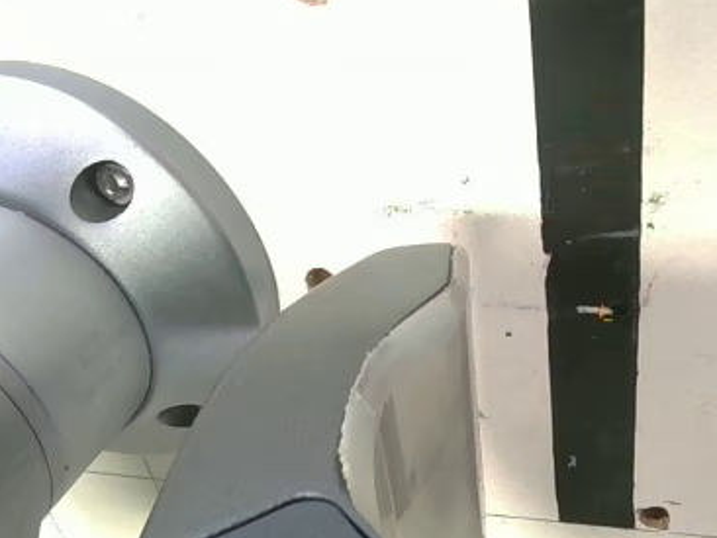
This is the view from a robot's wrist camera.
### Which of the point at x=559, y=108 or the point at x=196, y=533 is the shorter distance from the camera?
The point at x=196, y=533

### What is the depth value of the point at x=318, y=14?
151 millimeters

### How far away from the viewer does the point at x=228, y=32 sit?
159 millimeters

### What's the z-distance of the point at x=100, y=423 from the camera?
168 millimeters

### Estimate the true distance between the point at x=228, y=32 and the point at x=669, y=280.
102 millimeters

